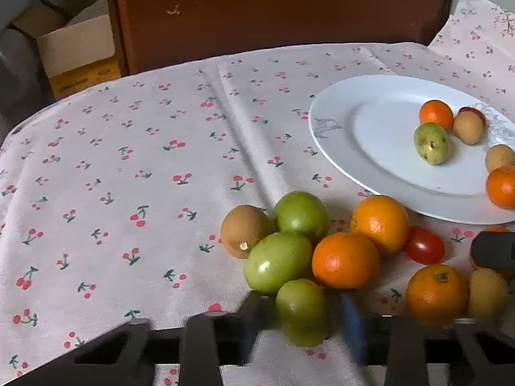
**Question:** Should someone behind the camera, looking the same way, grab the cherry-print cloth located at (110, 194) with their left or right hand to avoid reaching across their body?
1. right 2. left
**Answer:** 2.

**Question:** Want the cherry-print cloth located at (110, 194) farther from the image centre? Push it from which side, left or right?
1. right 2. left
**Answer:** 1.

